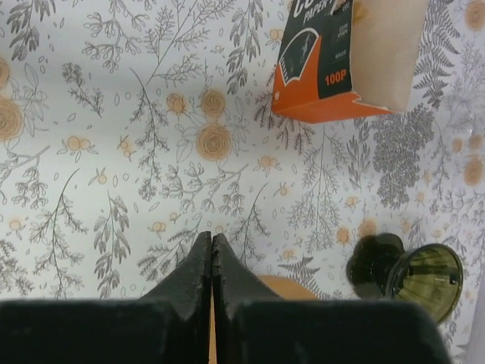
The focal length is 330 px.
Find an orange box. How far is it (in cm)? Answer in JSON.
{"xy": [348, 54], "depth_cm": 24.1}
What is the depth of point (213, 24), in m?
0.335
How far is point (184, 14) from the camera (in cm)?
32.5
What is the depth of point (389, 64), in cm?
26.2
